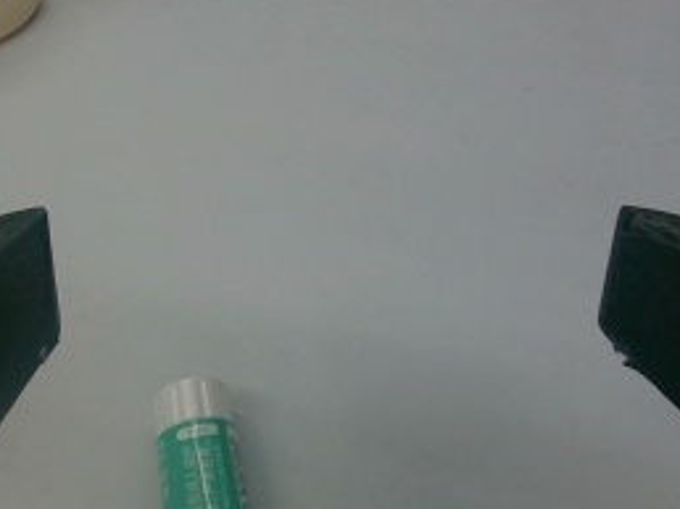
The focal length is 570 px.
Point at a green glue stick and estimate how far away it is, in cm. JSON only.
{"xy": [206, 452], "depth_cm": 17.1}
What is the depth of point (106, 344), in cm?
22.4
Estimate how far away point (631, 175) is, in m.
0.249
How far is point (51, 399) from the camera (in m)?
0.211
